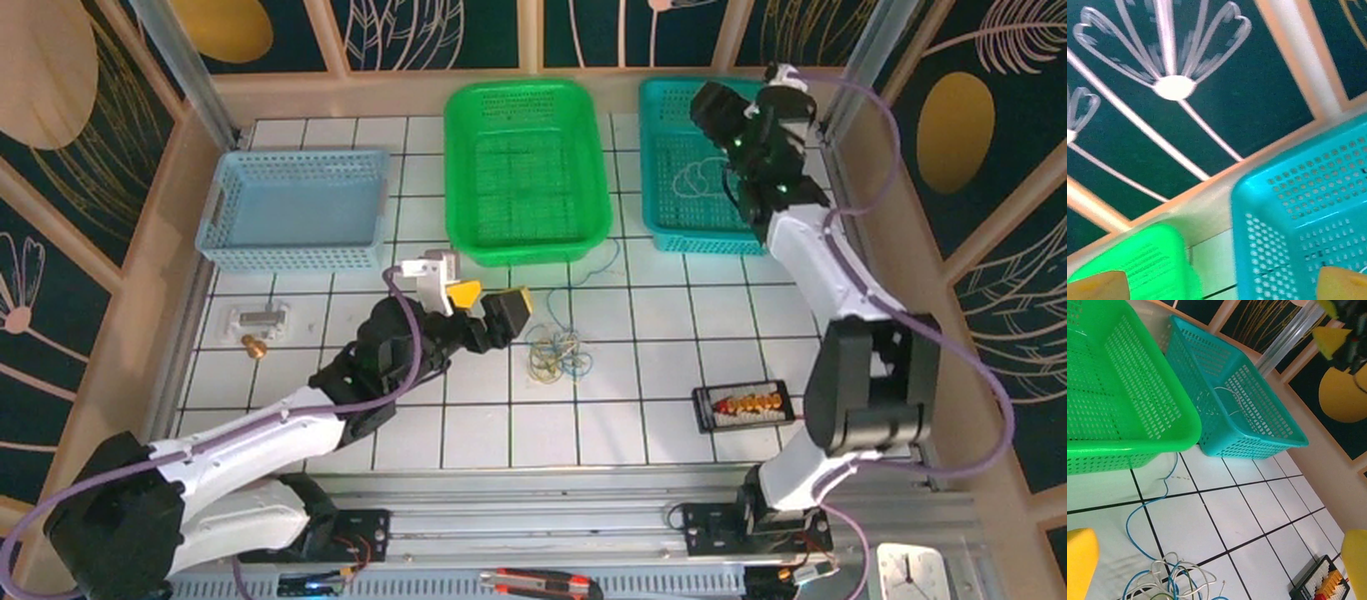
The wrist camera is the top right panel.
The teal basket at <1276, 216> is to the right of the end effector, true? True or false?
true
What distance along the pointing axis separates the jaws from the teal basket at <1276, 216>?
0.266 m
